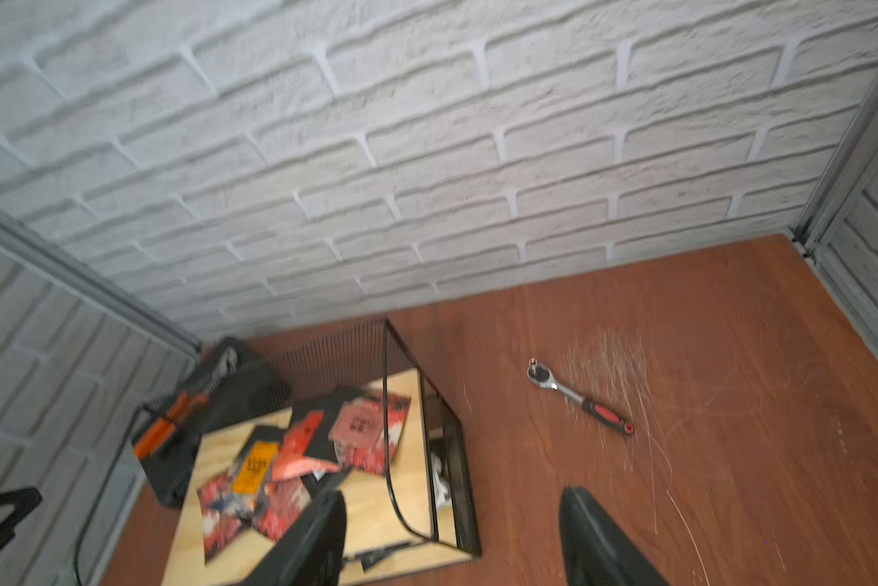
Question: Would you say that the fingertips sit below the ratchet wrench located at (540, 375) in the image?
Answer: Yes.

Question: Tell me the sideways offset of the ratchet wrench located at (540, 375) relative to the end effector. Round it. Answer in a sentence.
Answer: Centering the tool tip on the ratchet wrench located at (540, 375) calls for a sideways translation of 12 cm to the right.

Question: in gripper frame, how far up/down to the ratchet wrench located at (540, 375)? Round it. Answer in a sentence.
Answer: The up/down offset of the ratchet wrench located at (540, 375) from the tool axis, in gripper coordinates, is 22 cm down.

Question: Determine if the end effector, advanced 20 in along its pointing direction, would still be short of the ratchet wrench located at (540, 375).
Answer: no

